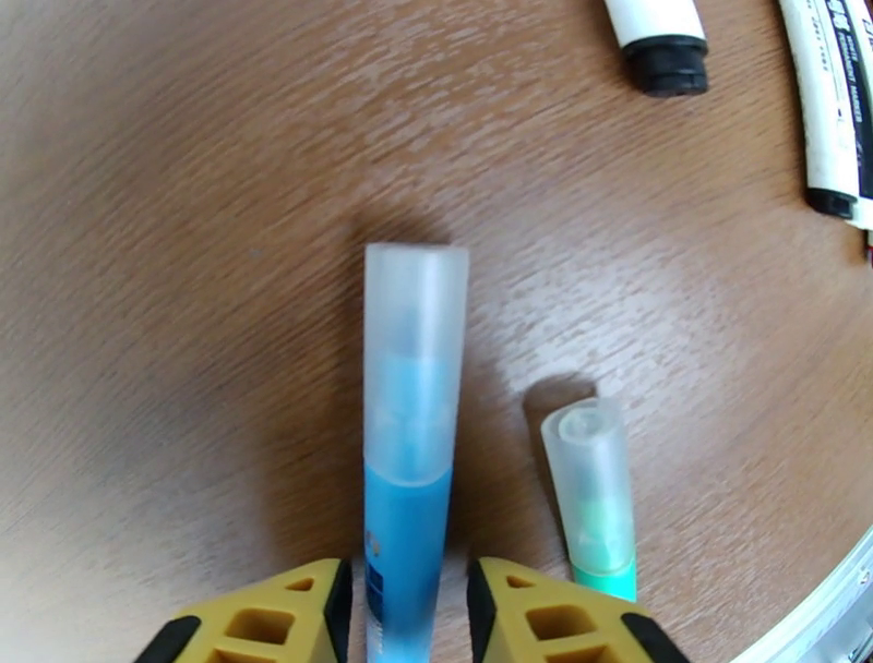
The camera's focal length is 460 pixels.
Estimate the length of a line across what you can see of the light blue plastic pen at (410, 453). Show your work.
Real span ≈ 1.4 cm
Endpoints: (363, 452), (453, 455)
Apparent span = √((453 − 363)² + (455 − 452)²) = 90 px
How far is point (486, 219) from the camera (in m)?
0.071
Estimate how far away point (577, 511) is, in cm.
8.0
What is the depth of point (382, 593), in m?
0.076
